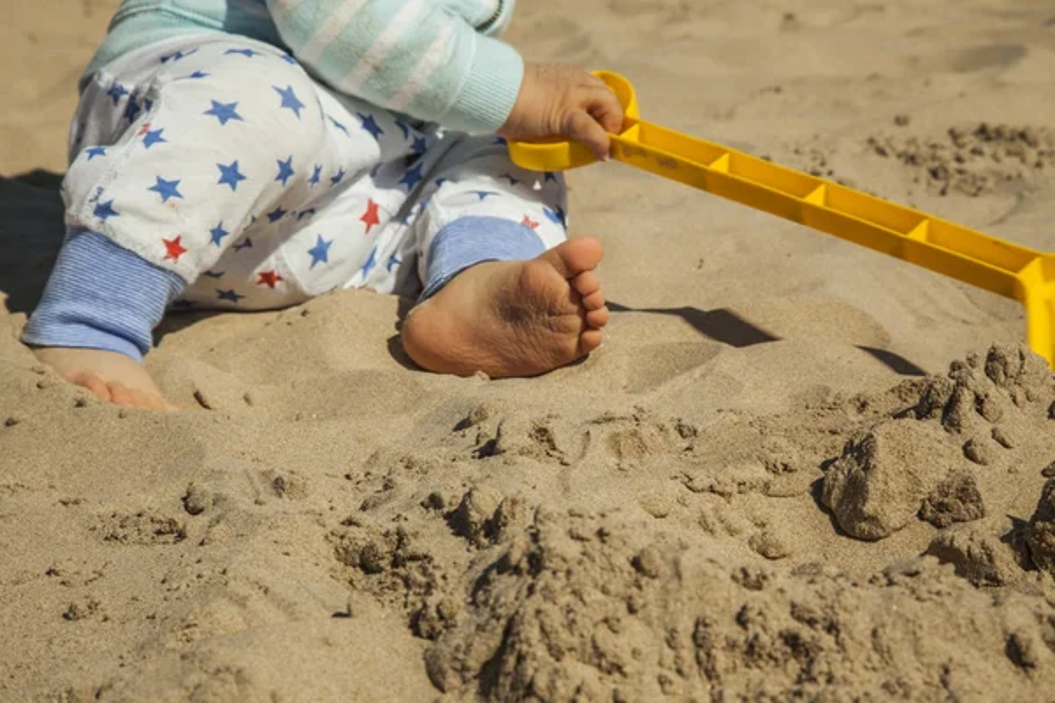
Prompt: Report the point-to-point distance between the white pants with star print seen at (x=278, y=178) and the yellow plastic toy seen at (x=822, y=210). Reply in plain English.
Response: Best guess: 31.6cm.

Prompt: Calculate the distance from the point at (x=602, y=359) to the point at (x=577, y=123). Reply in plain English.
Response: About 17.4cm.

Prompt: What's the range from the camera to the yellow plastic toy seen at (x=822, y=210)? Reply in plain English.
Response: I'd say 109.7cm.

Prompt: Along the viewing direction, how far away is the white pants with star print seen at (x=278, y=178)? Reply in plain English.
Response: Close to 111.0cm.

Prompt: Please compute the straight-line distance between the point at (x=104, y=429) and the point at (x=855, y=489). Reply in plain English.
Response: Around 38.9cm.

Prompt: For this image, determine the depth of the point at (x=577, y=123). Reply in plain English.
Response: About 118.4cm from the camera.

Prompt: Of the two, the point at (x=855, y=489) and the point at (x=602, y=359), which is closest to the camera? Reply in plain English.
Response: The point at (x=855, y=489), it seems.

Prompt: The point at (x=104, y=429) — depth? Reply in plain English.
Response: Around 99.1cm.

